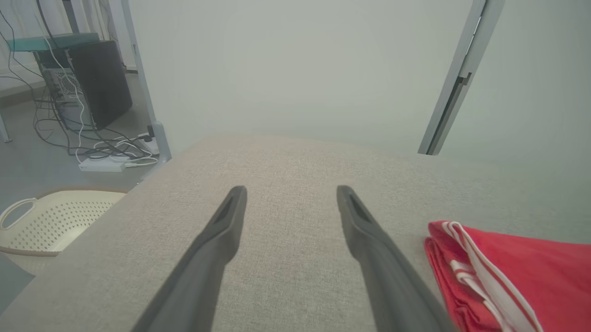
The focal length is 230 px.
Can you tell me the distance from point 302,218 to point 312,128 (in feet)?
1.792

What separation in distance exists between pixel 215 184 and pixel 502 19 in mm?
794

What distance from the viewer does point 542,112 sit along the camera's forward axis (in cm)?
62.3

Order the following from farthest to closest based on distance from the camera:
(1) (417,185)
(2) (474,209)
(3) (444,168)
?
(3) (444,168) → (1) (417,185) → (2) (474,209)

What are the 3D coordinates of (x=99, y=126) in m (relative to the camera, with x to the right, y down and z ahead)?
(-1.189, -0.308, 1.316)

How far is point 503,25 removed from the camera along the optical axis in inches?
21.46

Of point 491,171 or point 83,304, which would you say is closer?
point 83,304

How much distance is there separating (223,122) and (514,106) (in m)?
0.927

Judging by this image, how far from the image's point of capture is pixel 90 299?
0.194 m

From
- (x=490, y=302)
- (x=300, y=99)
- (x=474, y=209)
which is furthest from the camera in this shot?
(x=300, y=99)

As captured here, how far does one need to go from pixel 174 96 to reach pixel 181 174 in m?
0.583

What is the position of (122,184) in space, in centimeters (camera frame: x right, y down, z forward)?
(-77.5, 3.0, 98.4)

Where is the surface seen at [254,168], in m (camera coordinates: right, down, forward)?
(-0.069, -0.015, 0.378)

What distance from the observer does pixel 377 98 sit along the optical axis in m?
0.691

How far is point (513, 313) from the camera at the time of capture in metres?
0.157

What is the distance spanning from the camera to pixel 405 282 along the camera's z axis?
0.061 m

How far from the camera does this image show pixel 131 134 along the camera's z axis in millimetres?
1341

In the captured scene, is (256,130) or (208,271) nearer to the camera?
(208,271)

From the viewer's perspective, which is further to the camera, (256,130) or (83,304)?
(256,130)

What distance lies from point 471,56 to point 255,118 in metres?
0.667

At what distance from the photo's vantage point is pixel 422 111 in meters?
0.687

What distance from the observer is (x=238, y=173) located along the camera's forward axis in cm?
36.3

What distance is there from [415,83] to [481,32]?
0.195 metres
